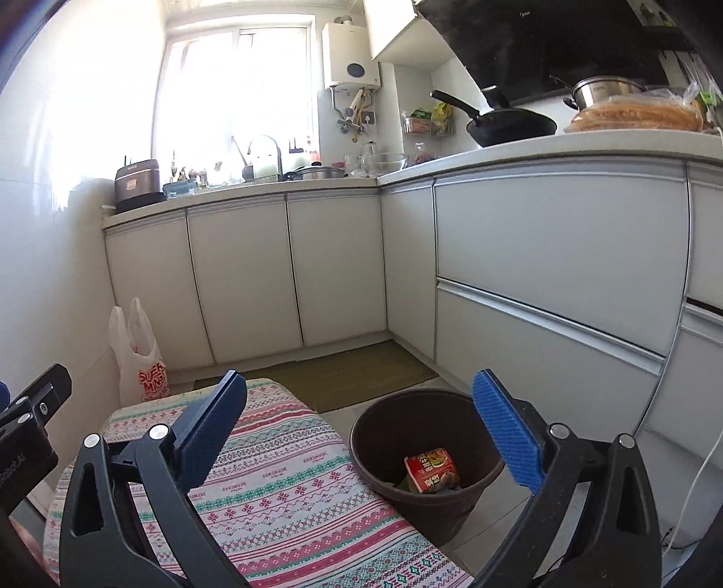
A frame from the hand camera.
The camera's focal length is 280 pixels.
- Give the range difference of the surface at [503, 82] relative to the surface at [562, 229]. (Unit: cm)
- roughly 40.1 centimeters
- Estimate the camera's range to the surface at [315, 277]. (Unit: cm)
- roughly 115.8 centimeters
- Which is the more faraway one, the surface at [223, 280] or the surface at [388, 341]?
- the surface at [388, 341]
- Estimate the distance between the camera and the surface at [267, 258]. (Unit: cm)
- roughly 106.2 centimeters
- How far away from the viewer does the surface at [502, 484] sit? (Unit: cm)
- roughly 51.1 centimeters
